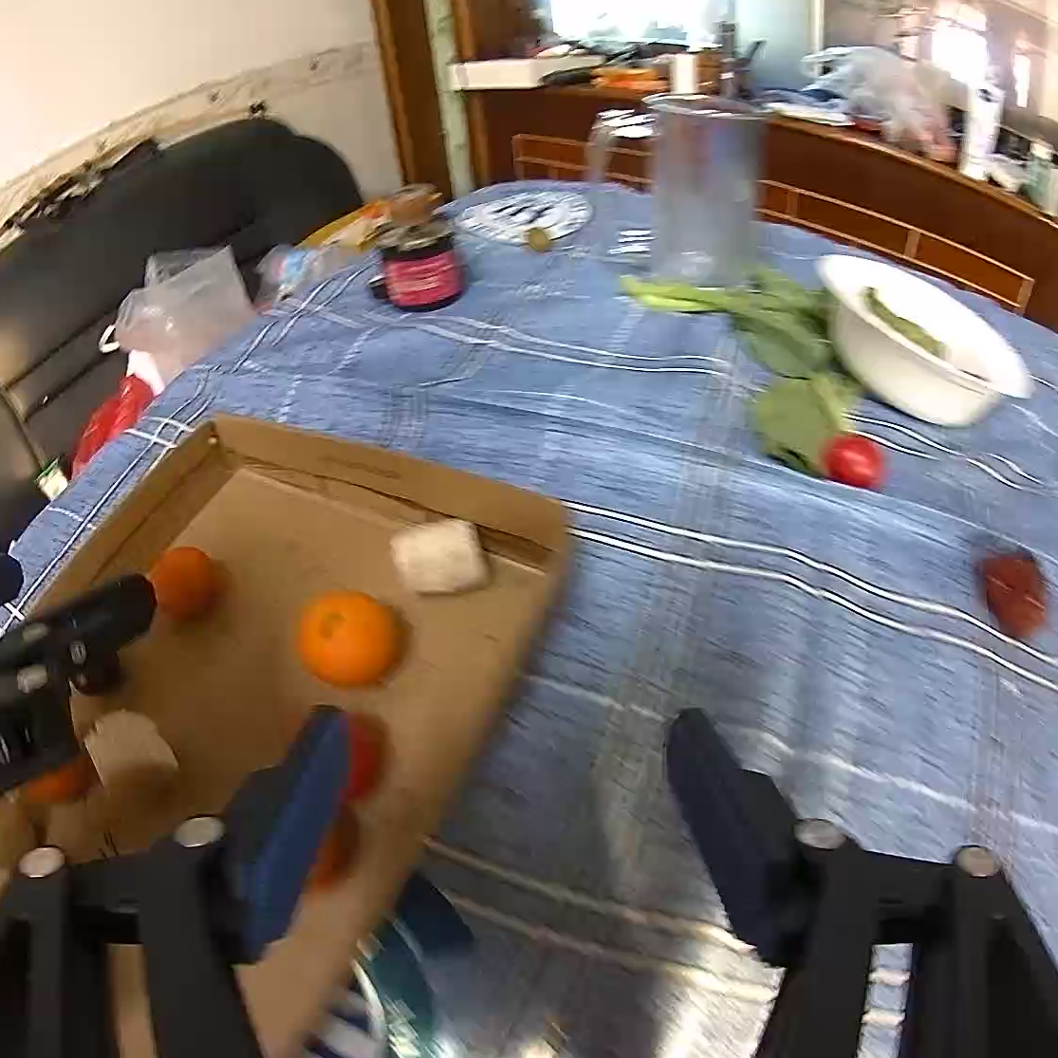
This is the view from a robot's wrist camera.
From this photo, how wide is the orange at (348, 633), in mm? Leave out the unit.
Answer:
38
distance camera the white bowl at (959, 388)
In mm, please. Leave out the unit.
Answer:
239
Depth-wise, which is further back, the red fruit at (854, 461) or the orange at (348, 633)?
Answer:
red fruit
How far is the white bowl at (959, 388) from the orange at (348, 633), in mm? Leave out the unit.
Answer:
330
